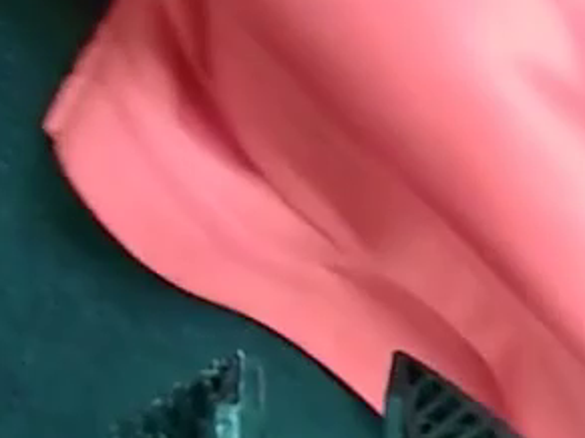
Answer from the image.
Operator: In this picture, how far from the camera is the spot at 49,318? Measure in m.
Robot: 0.153 m or so.
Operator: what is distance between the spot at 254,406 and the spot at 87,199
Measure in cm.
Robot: About 4.6 cm.
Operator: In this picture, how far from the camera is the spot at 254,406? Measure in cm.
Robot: 12.3 cm.
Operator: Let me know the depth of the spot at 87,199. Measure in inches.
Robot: Estimated at 5.8 in.
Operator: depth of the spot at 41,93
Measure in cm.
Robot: Its depth is about 14.4 cm.
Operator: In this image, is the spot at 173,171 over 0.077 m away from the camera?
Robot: Yep
